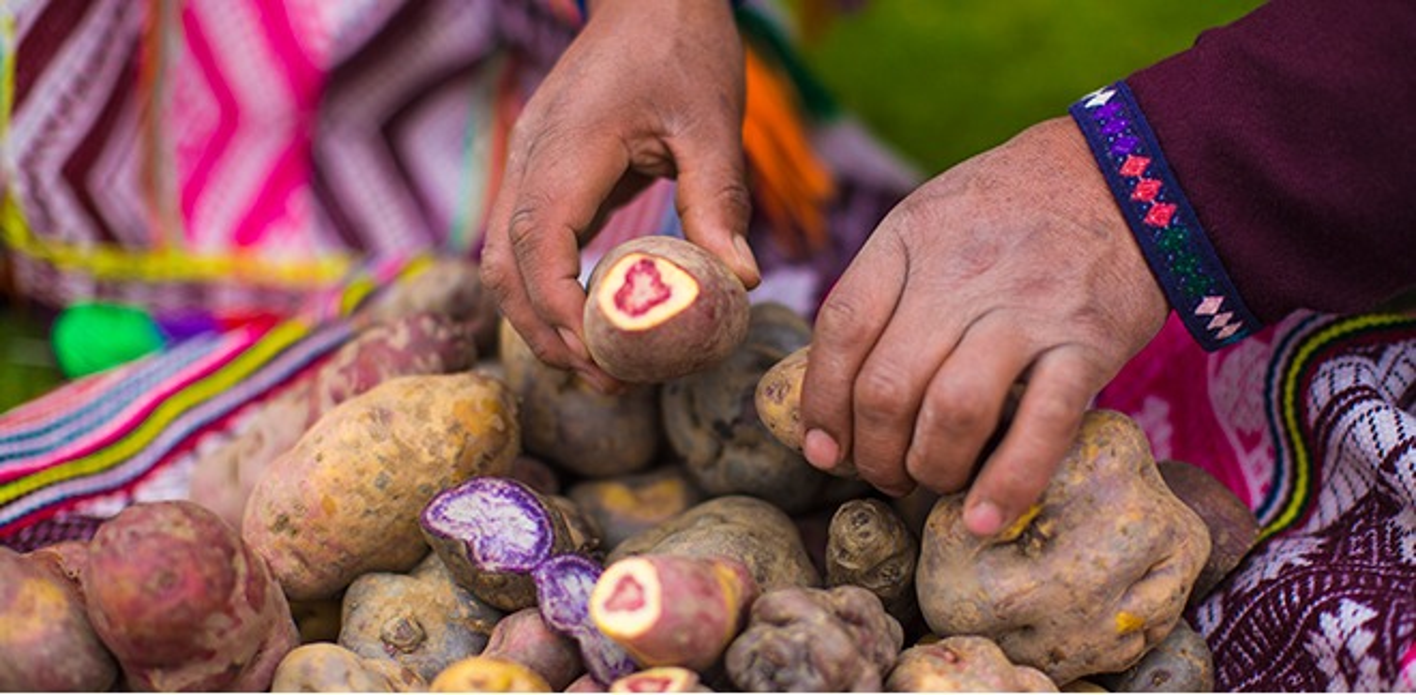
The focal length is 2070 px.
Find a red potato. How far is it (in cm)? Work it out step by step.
Location: (674, 608)
Endpoints: (591, 610), (756, 599)
Size in pixels = √((756 − 591)² + (610 − 599)²) = 165 px
Physical size ≈ 4.6 cm
Depth = focal length × physical size ÷ size in pixels = 2070 × 4.6 ÷ 165 = 57.7 cm
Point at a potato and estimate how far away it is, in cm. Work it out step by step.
Location: (1071, 560)
Endpoints: (930, 625), (1189, 509)
Size in pixels = √((1189 − 930)² + (625 − 509)²) = 284 px
Physical size ≈ 8.3 cm
Depth = focal length × physical size ÷ size in pixels = 2070 × 8.3 ÷ 284 = 60.5 cm
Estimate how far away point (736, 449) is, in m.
0.693
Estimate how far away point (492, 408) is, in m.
0.683
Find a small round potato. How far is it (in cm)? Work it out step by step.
Location: (664, 309)
Endpoints: (586, 320), (747, 301)
Size in pixels = √((747 − 586)² + (320 − 301)²) = 162 px
Physical size ≈ 4.9 cm
Depth = focal length × physical size ÷ size in pixels = 2070 × 4.9 ÷ 162 = 62.6 cm
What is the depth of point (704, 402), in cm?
69.5
